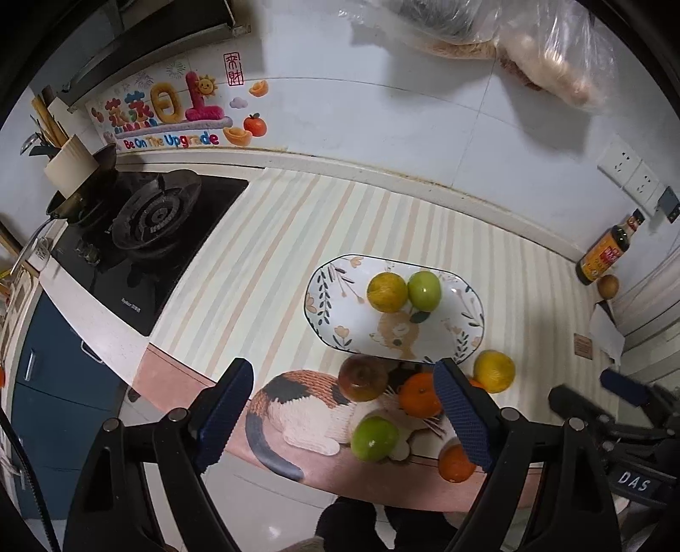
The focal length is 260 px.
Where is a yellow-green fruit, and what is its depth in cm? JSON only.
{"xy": [423, 284], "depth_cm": 35.9}
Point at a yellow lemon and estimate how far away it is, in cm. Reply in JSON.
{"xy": [386, 292], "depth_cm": 35.1}
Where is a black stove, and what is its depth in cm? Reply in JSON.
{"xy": [133, 274], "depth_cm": 41.8}
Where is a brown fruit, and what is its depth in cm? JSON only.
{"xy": [362, 378], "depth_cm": 29.7}
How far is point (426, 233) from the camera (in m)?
0.479
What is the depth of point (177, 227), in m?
0.462
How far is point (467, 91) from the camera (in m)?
0.295
